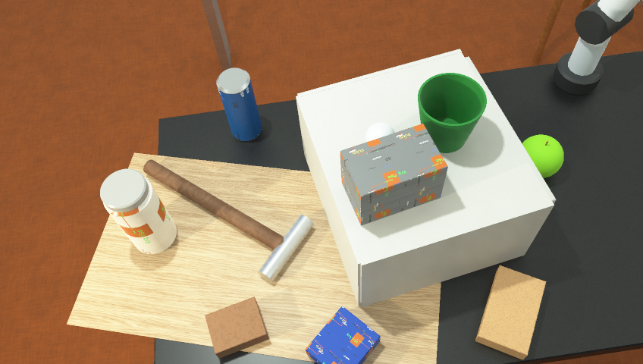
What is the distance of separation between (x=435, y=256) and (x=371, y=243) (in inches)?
3.77

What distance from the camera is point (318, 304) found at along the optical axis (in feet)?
2.728

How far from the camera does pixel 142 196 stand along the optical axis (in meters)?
0.771

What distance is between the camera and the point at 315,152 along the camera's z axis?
0.802m

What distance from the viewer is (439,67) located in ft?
2.784

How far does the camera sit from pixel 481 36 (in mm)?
2319

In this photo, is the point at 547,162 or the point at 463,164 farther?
the point at 547,162

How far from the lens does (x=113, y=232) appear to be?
912mm

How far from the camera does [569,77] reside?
0.979 m

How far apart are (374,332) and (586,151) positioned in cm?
47.2

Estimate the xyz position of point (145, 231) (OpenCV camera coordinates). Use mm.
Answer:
(-252, 71, 821)

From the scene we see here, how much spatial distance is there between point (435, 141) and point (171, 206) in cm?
44.2

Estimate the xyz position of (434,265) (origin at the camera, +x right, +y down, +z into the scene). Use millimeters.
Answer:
(153, 113, 773)

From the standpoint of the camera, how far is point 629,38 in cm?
226.7

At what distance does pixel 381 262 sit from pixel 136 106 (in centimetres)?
176.6

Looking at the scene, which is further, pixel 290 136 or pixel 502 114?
pixel 290 136

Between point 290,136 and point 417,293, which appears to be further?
point 290,136
